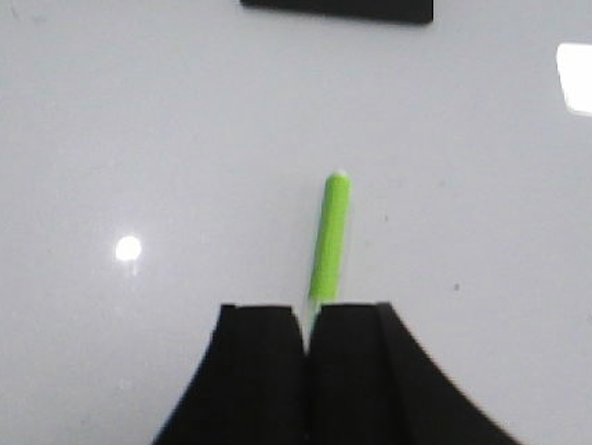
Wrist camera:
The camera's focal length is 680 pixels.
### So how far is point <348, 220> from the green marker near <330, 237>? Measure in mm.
22mm

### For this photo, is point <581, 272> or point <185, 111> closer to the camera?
point <581, 272>

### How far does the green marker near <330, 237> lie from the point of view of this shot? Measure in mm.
419mm

